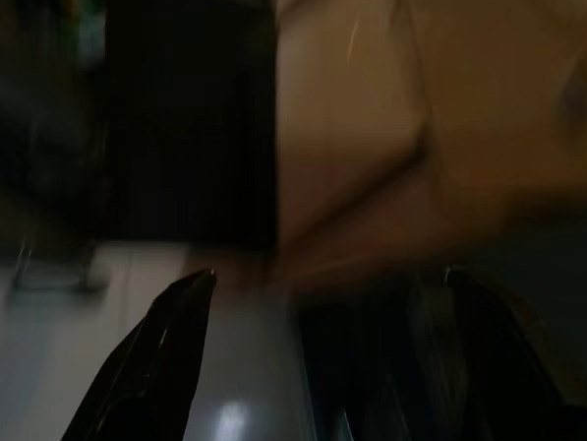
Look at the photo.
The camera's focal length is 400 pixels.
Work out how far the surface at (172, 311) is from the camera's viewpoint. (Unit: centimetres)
Roughly 8.5cm.
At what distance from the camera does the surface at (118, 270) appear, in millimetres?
Roughly 832mm.
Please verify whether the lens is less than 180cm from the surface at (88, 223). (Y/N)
Y.
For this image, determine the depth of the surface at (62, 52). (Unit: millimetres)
Roughly 890mm.
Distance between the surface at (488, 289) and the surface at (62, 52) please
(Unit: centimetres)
Roughly 105.2cm.
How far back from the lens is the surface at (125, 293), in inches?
Roughly 32.5in.
